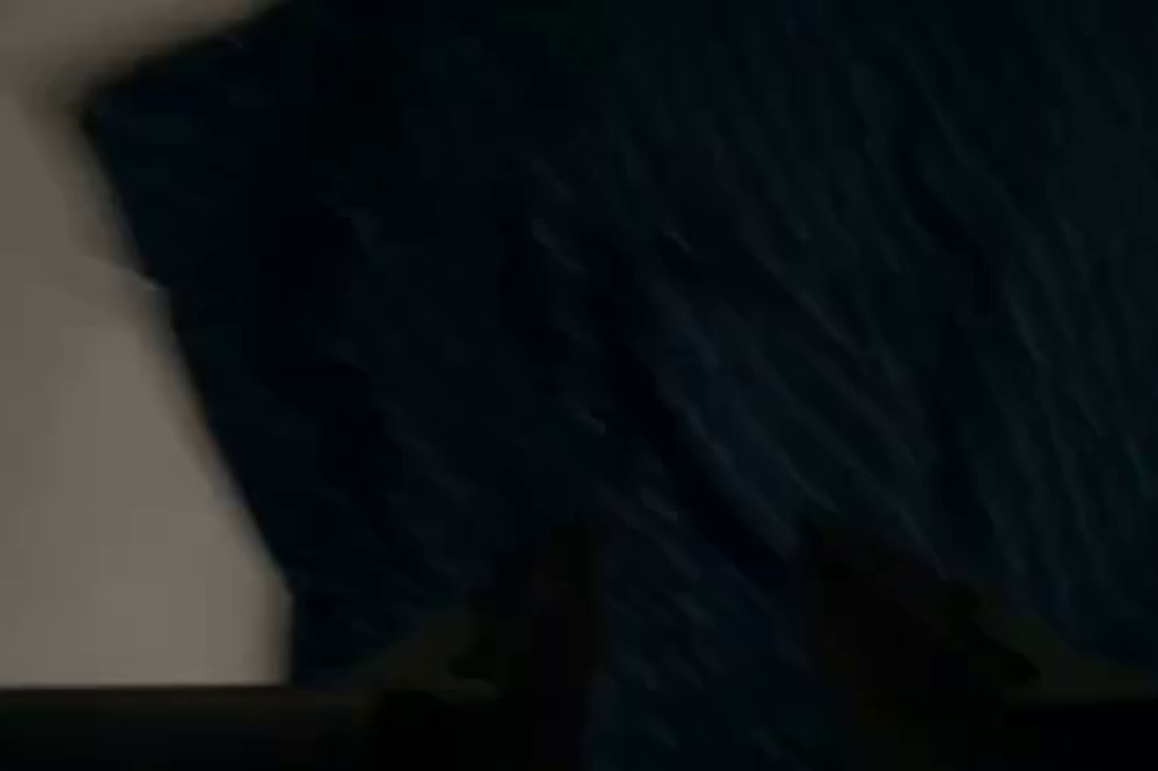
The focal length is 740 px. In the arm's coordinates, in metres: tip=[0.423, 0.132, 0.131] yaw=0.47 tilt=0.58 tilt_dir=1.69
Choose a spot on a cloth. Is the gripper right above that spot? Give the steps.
Cloth: pixel (674, 268)
Spot straight below the gripper: (591, 550)
Error right in the picture ≈ 0.027 m
Error up in the picture ≈ 0.096 m
Picture right, in the arm's axes = (cos(yaw), sin(yaw)) = (cos(0.47), sin(0.47)) = (0.892, 0.453)
Picture up, in the arm's axes = (-sin(yaw), cos(yaw)) = (-0.453, 0.892)
Move = error right · picture right + error up · picture up = 0.027 · (0.892, 0.453) + 0.096 · (-0.453, 0.892) = (-0.019, 0.098) m
Target = tip + move = (0.423, 0.132) + (-0.019, 0.098) = (0.404, 0.230) m
Length of the move = √((-0.019)² + 0.098²) = 0.100 m
Lined up (within 0.02 m)? 0.100 ≥ 0.02, so no
